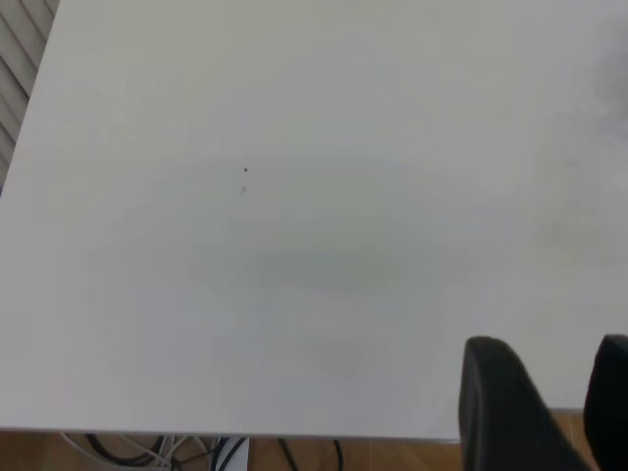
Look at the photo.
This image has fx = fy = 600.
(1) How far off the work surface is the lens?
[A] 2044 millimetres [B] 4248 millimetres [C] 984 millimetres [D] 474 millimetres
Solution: D
